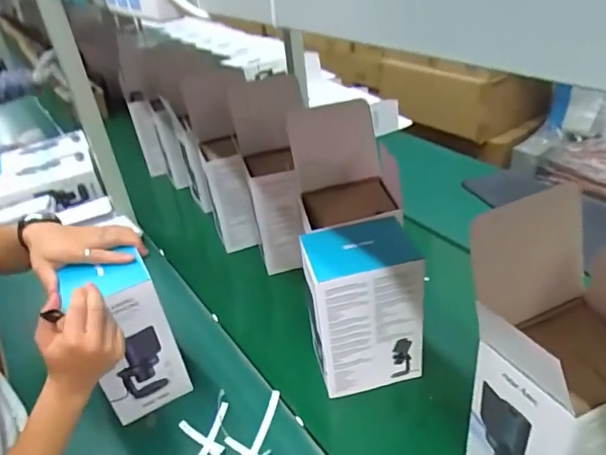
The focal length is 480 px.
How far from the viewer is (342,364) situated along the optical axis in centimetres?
69.7

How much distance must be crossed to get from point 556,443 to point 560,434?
0.016 metres

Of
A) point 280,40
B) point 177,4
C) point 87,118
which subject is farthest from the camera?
point 280,40

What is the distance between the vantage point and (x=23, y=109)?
1957mm

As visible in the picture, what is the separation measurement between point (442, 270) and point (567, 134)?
0.937 metres

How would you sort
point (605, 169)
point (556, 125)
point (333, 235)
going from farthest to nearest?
1. point (556, 125)
2. point (605, 169)
3. point (333, 235)

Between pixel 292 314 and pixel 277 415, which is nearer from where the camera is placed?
pixel 277 415

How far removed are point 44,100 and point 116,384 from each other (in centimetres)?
173.1

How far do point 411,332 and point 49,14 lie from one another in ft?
2.947

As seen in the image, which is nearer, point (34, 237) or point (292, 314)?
point (34, 237)

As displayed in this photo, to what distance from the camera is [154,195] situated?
5.148 feet

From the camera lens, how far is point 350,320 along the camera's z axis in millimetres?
654

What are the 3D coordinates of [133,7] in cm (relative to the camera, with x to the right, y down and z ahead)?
(-16.5, -21.5, 46.4)

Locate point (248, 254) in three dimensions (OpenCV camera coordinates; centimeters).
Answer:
(-12.4, 6.1, 108.1)

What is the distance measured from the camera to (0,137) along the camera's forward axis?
204.0 cm

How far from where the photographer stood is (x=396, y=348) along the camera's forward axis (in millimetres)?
702

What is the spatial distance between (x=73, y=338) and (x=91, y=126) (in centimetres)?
69.2

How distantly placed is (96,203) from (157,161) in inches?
10.47

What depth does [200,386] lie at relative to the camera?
0.774 m

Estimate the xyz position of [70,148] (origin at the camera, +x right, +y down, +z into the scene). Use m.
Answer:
(-0.651, -0.221, 1.330)

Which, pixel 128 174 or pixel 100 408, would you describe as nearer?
pixel 100 408

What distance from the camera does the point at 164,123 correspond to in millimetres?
1199

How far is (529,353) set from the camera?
44.1 cm
